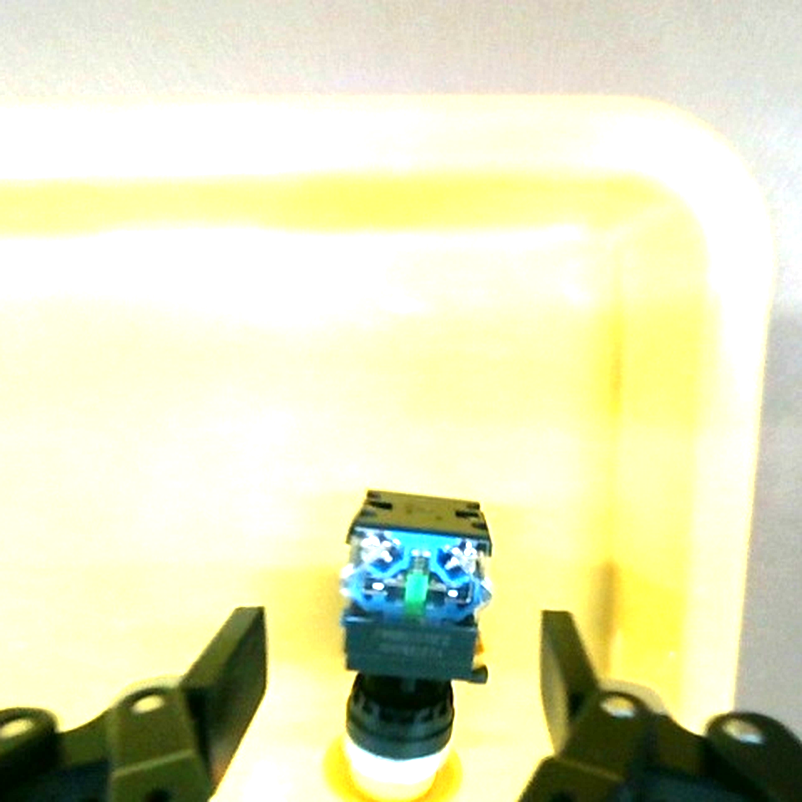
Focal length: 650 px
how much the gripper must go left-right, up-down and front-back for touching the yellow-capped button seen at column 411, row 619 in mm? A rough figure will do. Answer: Right 1 millimetre, up 7 millimetres, back 4 millimetres.
